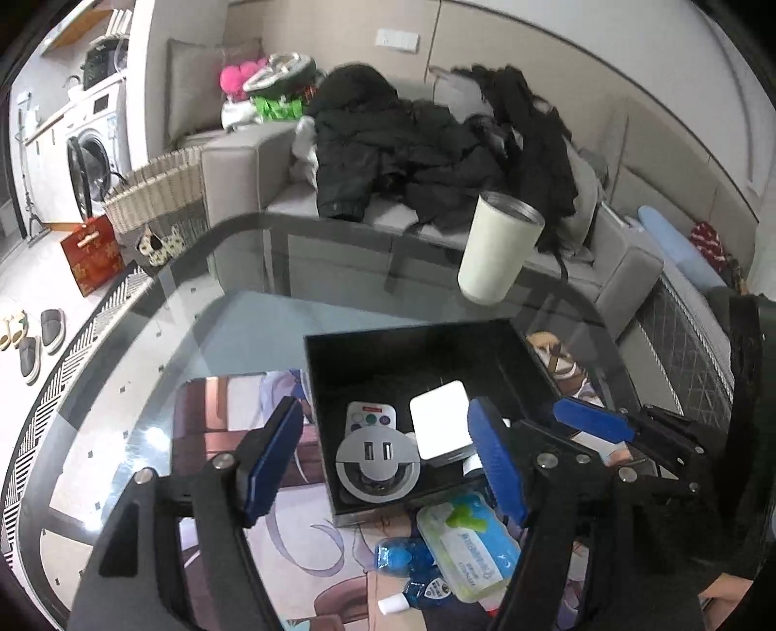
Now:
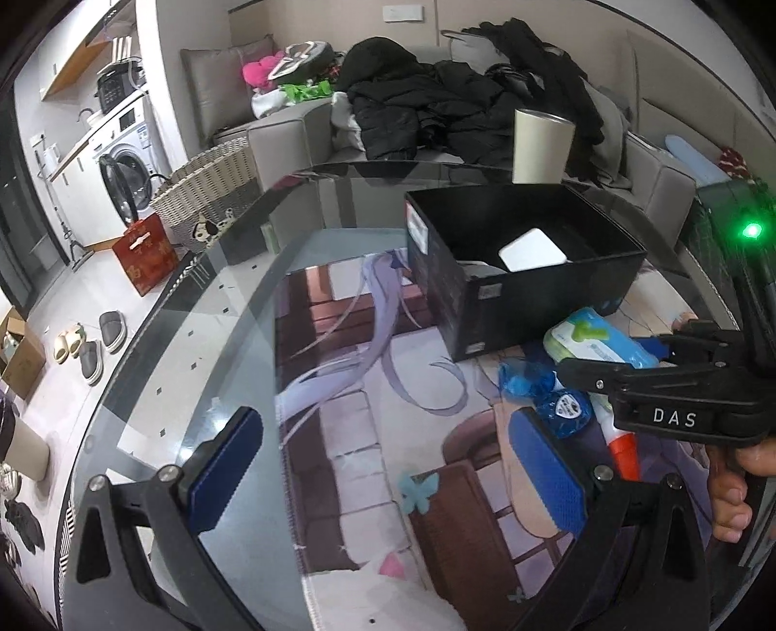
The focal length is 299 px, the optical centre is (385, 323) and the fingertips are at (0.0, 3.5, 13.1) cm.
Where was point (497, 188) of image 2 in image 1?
[421, 327]
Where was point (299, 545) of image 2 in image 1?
out of view
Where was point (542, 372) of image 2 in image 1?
[423, 548]
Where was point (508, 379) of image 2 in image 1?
[386, 550]
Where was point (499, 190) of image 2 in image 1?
[421, 330]
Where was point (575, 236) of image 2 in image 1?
[506, 381]
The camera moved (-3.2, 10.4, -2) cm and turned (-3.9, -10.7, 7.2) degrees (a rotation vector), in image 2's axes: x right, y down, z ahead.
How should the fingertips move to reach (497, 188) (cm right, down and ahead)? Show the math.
Same point in image 1: (421, 327)
Lens distortion: too large to triangulate
Depth by eye ≈ 23.2 cm
Right of the camera ≈ 9.9 cm
Down from the camera ≈ -11.9 cm
From the fingertips = (right, down, depth) - fingertips = (9.9, -11.9, 23.2) - (0.0, 3.5, 13.1) = (9.9, -15.4, 10.1) cm
Would the fingertips close on that exact spot? no
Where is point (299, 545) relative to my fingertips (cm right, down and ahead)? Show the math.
Same point in image 1: out of view, so can't triangulate
Depth by eye ≈ 12.6 cm
Right of the camera ≈ -4.8 cm
Down from the camera ≈ 12.3 cm
From the fingertips = (right, down, depth) - fingertips = (-4.8, 12.3, 12.6) - (0.0, 3.5, 13.1) = (-4.8, 8.8, -0.5) cm
Would the fingertips close on that exact spot? no
